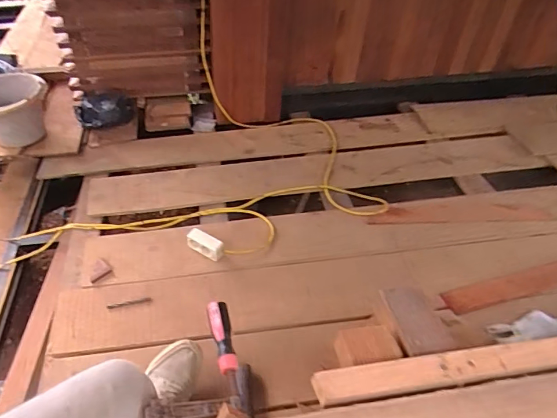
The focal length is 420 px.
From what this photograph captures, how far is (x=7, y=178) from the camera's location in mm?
1794

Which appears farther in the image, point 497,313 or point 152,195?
point 152,195

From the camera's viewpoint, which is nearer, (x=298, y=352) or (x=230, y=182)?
(x=298, y=352)

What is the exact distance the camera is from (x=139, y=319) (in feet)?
3.363

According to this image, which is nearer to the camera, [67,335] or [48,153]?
[67,335]

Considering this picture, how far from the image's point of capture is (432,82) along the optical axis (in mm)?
1824

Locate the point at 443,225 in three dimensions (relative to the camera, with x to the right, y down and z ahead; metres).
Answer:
(0.500, 0.051, 1.363)

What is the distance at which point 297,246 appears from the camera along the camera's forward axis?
124.6cm

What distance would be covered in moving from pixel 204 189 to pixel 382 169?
637 millimetres

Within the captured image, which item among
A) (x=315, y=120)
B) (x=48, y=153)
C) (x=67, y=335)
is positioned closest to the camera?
(x=67, y=335)

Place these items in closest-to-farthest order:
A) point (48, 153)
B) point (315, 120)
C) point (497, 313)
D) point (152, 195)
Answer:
point (497, 313)
point (152, 195)
point (48, 153)
point (315, 120)

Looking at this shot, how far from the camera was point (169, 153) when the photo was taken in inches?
60.16

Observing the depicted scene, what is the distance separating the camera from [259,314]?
1.072 meters

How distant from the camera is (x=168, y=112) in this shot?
1676 mm

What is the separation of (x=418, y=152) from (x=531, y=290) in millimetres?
637

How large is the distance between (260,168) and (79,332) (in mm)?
779

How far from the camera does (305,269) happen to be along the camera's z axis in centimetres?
118.6

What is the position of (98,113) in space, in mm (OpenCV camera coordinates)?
(-683, -364, 1507)

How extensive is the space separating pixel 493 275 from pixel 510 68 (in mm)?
1074

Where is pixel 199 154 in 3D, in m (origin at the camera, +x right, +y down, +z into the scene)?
(-0.297, -0.203, 1.525)

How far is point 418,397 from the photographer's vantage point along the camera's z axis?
487 millimetres

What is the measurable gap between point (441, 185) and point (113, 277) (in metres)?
1.126

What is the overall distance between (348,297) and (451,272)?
1.025 feet
